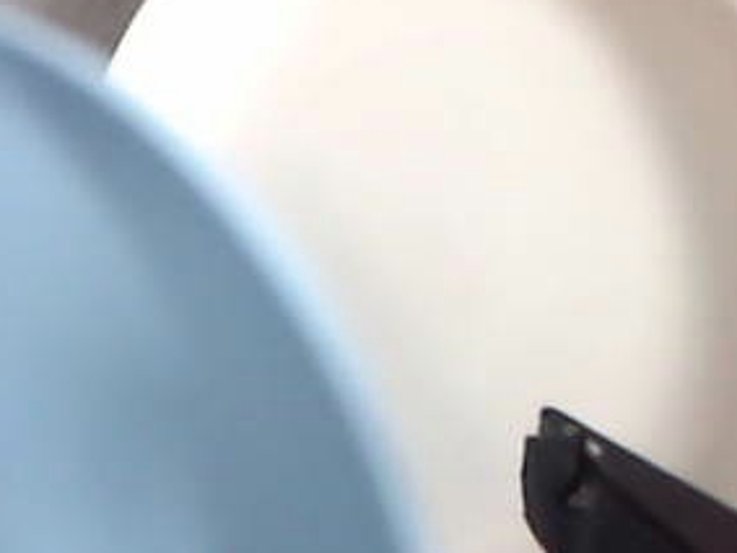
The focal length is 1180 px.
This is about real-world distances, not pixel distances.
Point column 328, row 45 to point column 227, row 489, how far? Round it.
around 13 cm
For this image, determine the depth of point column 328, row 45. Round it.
around 29 cm
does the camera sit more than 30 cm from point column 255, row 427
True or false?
false
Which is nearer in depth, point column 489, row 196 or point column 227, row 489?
point column 227, row 489
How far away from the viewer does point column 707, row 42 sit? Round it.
around 24 cm
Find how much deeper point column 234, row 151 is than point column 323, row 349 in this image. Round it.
around 13 cm
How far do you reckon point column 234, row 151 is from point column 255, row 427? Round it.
around 13 cm
